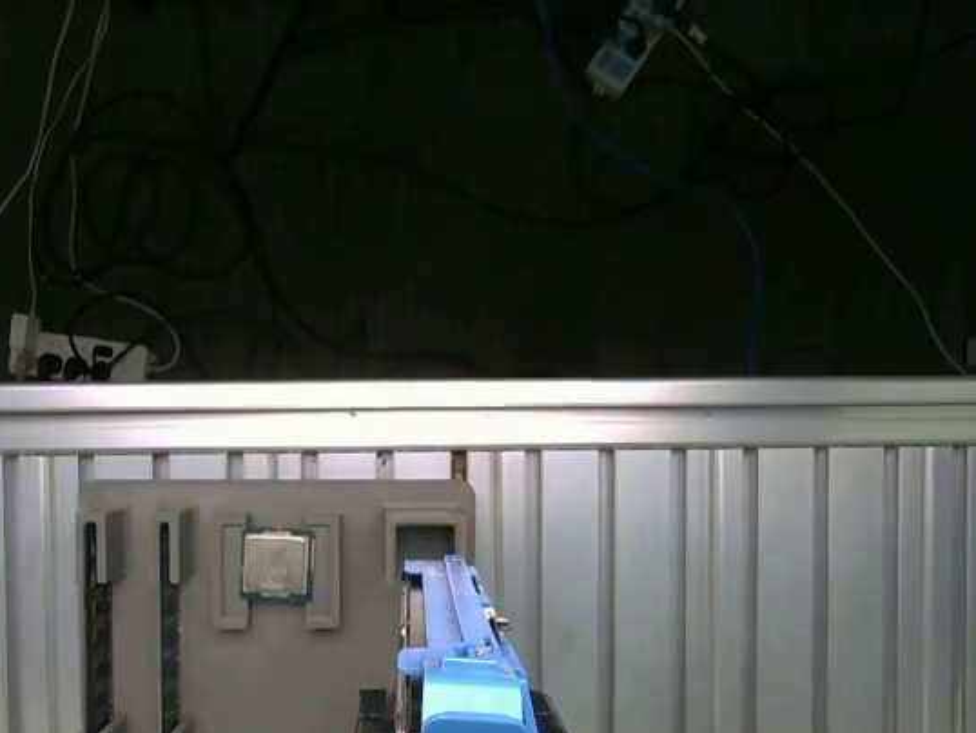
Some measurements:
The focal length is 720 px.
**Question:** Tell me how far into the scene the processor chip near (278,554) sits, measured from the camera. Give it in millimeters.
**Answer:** 364 millimeters.

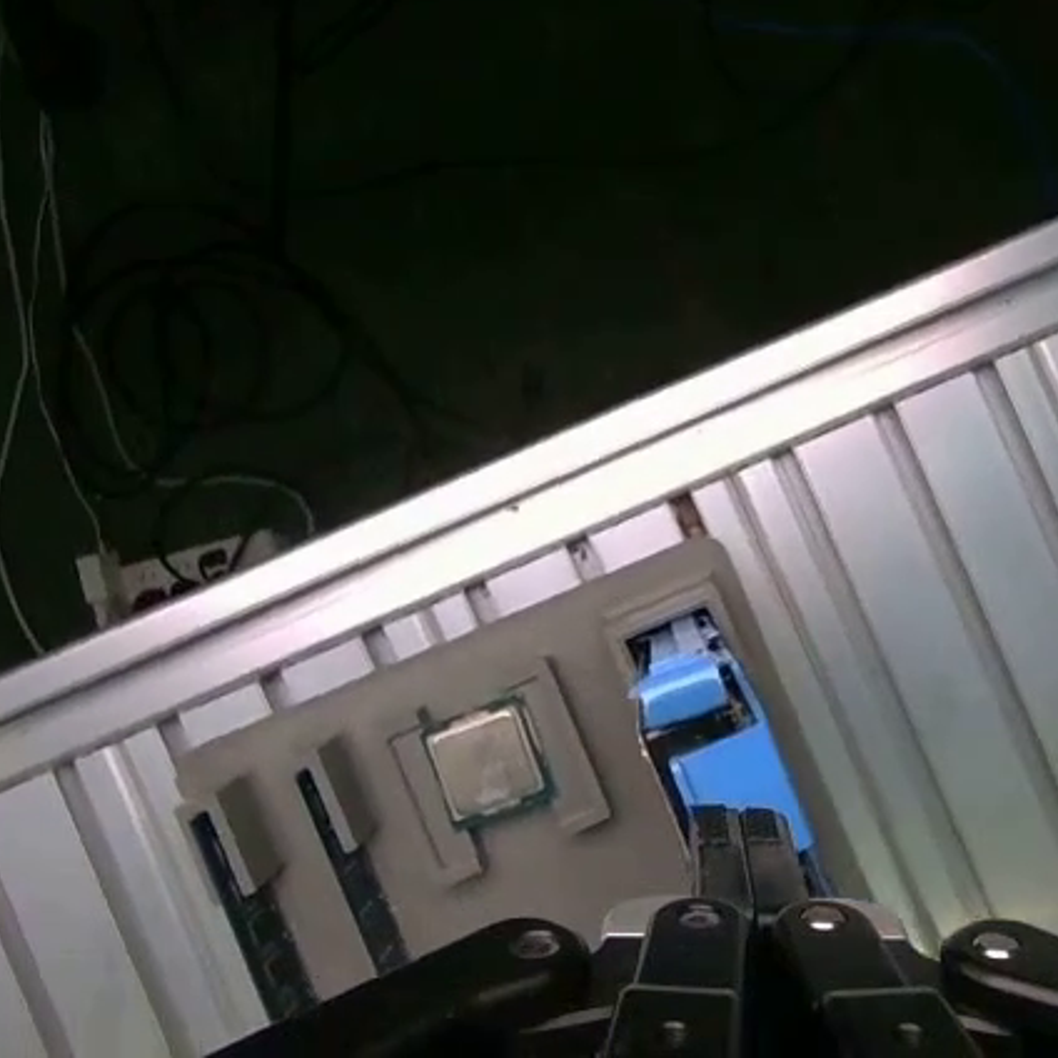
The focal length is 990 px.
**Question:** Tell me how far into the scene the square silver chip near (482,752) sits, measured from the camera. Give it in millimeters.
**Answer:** 330 millimeters.

